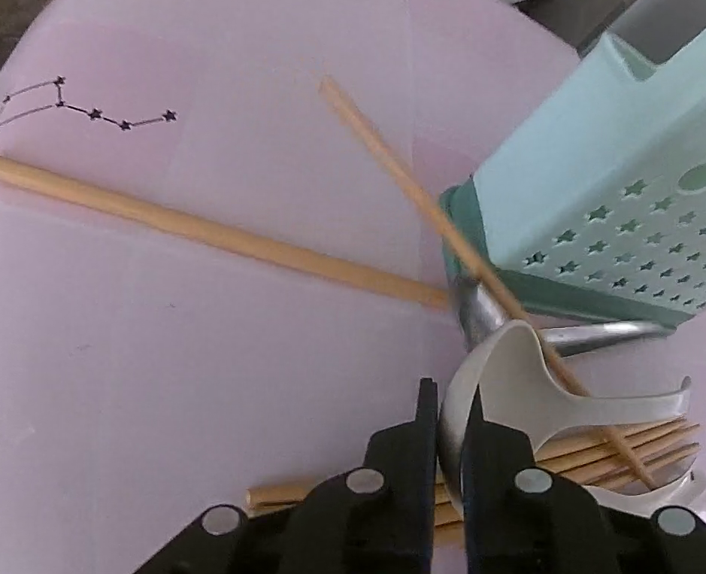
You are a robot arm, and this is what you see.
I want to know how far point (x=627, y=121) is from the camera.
Estimated at 11.2 cm.

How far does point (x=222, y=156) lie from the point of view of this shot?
16.3 cm from the camera.

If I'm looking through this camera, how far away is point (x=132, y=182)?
Depth: 14.3 cm.

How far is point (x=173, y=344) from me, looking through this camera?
The camera is 12.8 cm from point (x=173, y=344).

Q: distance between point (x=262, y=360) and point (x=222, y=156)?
About 7.7 cm.

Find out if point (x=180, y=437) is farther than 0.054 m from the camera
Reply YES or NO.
YES.

